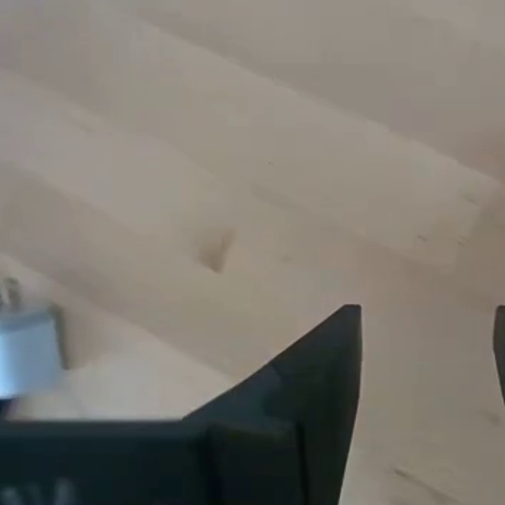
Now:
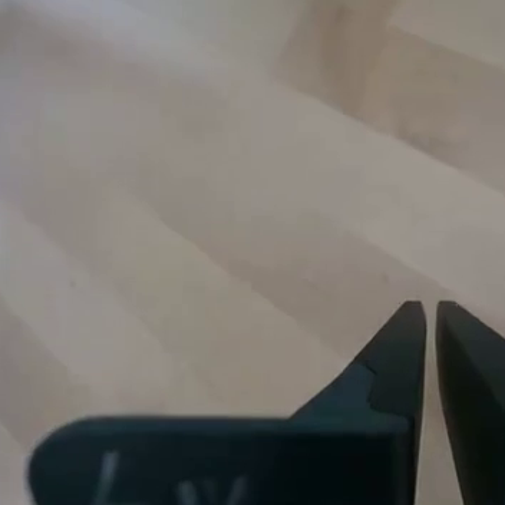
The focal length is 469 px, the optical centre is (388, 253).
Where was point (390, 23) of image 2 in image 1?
out of view
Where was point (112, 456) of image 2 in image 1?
on the gripper
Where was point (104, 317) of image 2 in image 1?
[134, 154]
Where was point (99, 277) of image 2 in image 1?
[114, 112]
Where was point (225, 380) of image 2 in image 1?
[294, 188]
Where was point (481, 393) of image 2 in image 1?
on the gripper
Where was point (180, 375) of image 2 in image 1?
[241, 194]
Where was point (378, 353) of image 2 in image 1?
on the gripper
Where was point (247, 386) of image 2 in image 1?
[319, 189]
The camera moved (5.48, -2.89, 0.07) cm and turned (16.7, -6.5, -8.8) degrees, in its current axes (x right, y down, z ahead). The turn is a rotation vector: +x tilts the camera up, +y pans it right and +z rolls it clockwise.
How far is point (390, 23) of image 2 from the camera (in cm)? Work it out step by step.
Match in image 1: out of view, so can't triangulate
Depth ≈ 21.6 cm
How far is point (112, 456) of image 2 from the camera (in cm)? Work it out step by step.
Match in image 1: it moves with the camera, so can't triangulate
Depth ≈ 3.4 cm
